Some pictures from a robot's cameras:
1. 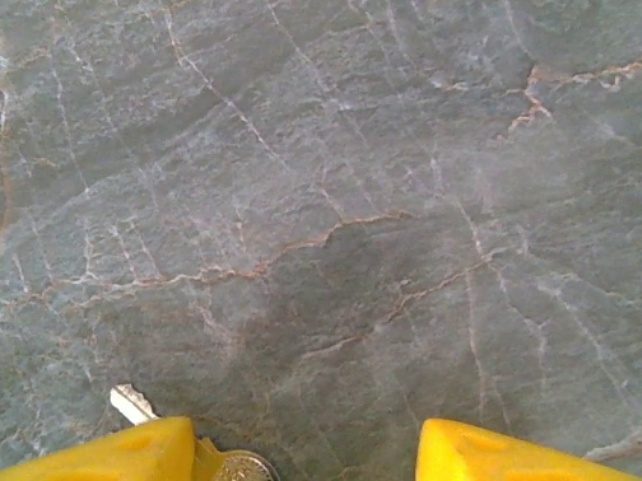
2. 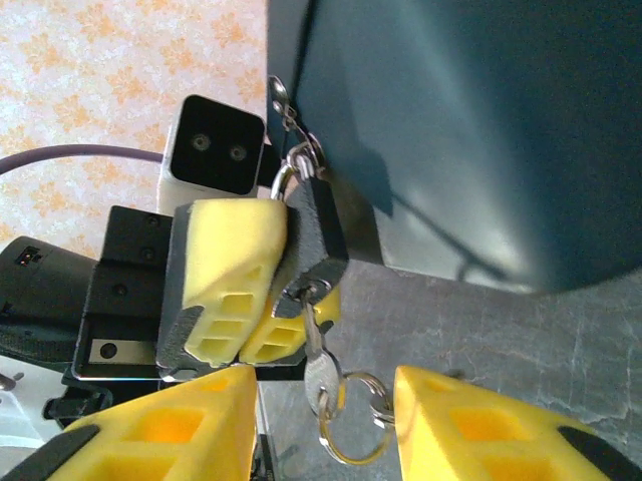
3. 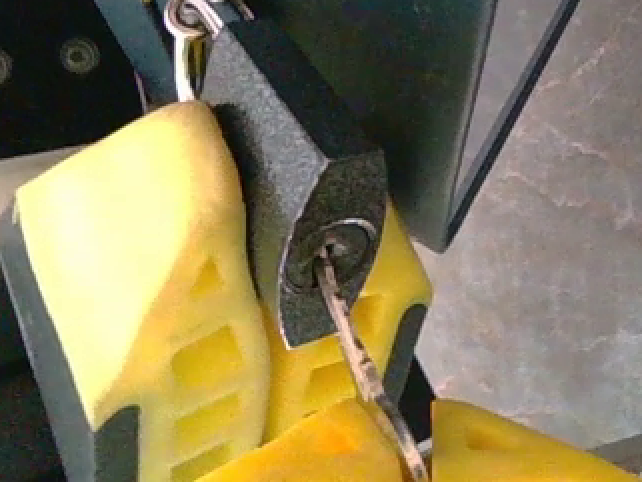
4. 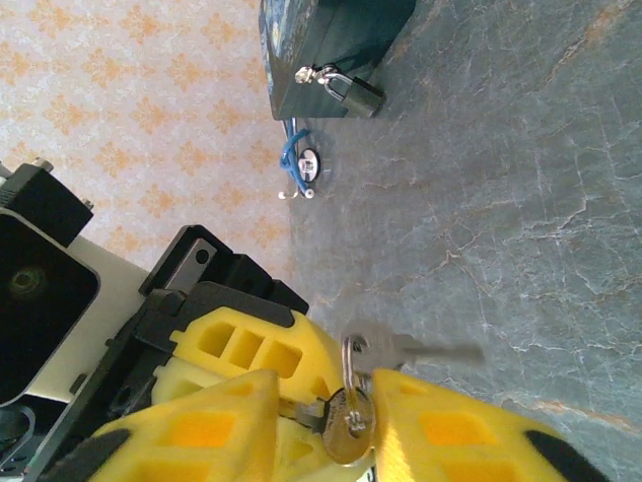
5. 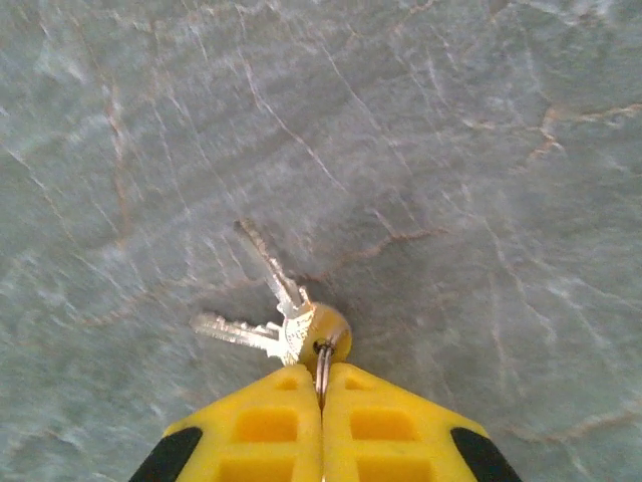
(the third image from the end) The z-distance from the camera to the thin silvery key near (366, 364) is 9.2 centimetres.
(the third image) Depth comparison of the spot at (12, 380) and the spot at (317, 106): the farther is the spot at (12, 380).
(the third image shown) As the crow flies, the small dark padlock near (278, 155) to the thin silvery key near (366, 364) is 2.6 centimetres.
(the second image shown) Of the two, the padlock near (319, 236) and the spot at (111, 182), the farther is the spot at (111, 182).
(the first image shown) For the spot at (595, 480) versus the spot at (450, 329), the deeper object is the spot at (450, 329).
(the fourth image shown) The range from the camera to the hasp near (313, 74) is 33.1 centimetres.
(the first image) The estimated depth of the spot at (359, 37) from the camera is 10.0 centimetres.
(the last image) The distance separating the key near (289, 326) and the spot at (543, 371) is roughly 6.1 centimetres.
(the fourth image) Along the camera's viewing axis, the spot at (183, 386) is 11.6 centimetres out.
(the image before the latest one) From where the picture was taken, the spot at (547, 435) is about 6.3 centimetres away.
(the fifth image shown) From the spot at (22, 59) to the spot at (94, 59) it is 2.1 centimetres.
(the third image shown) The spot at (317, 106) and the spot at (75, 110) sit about 10.1 centimetres from each other.
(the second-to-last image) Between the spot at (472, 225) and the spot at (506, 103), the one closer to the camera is the spot at (506, 103).
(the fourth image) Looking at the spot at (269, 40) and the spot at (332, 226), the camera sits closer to the spot at (269, 40).
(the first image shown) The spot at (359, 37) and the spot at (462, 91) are 2.3 centimetres apart.
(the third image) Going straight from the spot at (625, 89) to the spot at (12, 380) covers 17.8 centimetres.
